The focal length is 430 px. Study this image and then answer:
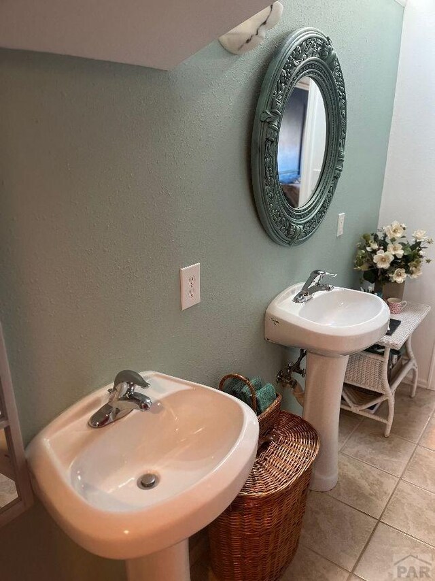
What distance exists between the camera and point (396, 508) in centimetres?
174

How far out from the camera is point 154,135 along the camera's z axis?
1.04m

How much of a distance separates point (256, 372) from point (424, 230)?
140 cm

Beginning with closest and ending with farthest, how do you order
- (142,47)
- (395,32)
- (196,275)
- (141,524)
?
(141,524) → (142,47) → (196,275) → (395,32)

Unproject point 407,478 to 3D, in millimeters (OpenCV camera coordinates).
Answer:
(845, 836, 1900)

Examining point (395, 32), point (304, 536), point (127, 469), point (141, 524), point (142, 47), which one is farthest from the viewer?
point (395, 32)

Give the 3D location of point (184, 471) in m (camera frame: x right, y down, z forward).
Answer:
(-0.08, 0.43, 1.01)

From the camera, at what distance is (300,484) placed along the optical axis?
4.44ft

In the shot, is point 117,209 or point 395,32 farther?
point 395,32

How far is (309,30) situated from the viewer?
146 cm

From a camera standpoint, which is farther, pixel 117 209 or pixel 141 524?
pixel 117 209

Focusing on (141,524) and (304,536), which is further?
(304,536)

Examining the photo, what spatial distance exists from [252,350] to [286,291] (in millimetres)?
289

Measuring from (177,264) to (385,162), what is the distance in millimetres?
1784

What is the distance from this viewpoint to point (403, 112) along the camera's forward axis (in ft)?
7.69

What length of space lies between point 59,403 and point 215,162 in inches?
30.5

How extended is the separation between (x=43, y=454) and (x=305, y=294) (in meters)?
1.16

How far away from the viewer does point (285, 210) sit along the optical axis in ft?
5.18

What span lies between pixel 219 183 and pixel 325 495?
1.39 metres

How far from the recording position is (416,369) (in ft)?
8.14

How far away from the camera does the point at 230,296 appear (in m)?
1.45

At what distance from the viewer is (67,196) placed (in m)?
0.88

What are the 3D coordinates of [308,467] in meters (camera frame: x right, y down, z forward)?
(0.29, 0.57, 1.37)
